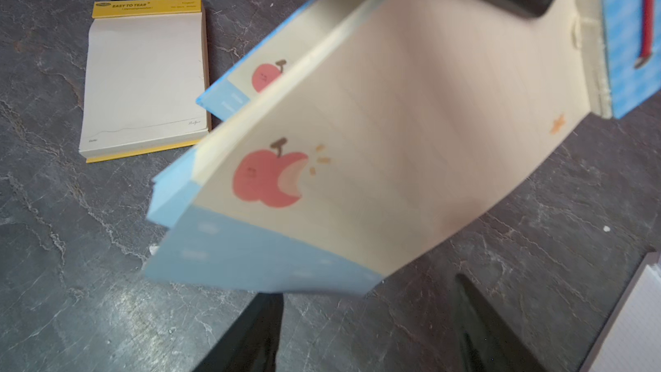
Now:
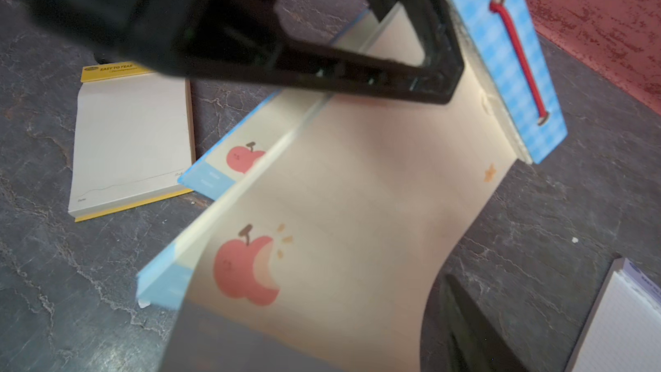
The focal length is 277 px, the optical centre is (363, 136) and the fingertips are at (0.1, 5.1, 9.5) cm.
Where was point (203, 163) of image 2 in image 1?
[224, 82]
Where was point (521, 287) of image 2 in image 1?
[546, 271]
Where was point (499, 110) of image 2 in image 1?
[594, 41]
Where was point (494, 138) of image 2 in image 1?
[572, 81]
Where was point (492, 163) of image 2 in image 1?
[563, 112]
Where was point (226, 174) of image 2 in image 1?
[250, 97]
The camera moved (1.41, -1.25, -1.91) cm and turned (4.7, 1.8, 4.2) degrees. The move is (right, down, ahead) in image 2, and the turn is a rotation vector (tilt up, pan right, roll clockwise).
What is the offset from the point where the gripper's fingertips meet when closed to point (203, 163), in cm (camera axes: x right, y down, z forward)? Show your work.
Same point in image 1: (224, 82)
Lens distortion: small, but non-square pixels can throw off triangulation
Estimated depth ≈ 11.6 cm
Right of the camera = (x - centre x) · depth / focal length = (203 - 363) · 11.6 / 277 = -6.7 cm
Down from the camera = (y - centre y) · depth / focal length = (163 - 136) · 11.6 / 277 = 1.1 cm
From the fingertips = (right, down, depth) - fingertips = (-6.7, 1.1, 11.6) - (0.1, 5.1, 9.5) = (-6.8, -4.0, 2.1) cm
Would the fingertips close on that exact spot? no
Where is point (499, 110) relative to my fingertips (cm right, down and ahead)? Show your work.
Same point in image 1: (594, 41)
Lens distortion: small
Without the rotation = (594, 41) rotated by (-4.7, -1.8, -4.2) degrees = (568, 52)
Shift in x = 568 - 499 = 69 px
Pixels from centre = 568 - 363 = 205 px
Depth = (focal length · move right - pixels from centre · move ahead) / shift = (277 · 1.41 - 205 · (-1.91)) / 69 = (390.57 - (-391.55)) / 69 = 782.12 / 69 = 11.3 cm
Right of the camera = (x - centre x) · depth / focal length = (499 - 363) · 11.3 / 277 = 5.5 cm
Down from the camera = (y - centre y) · depth / focal length = (110 - 136) · 11.3 / 277 = -1.1 cm
From the fingertips = (right, down, depth) - fingertips = (5.5, -1.1, 11.3) - (0.1, 5.1, 9.5) = (5.4, -6.2, 1.8) cm
Would the fingertips close on that exact spot? no
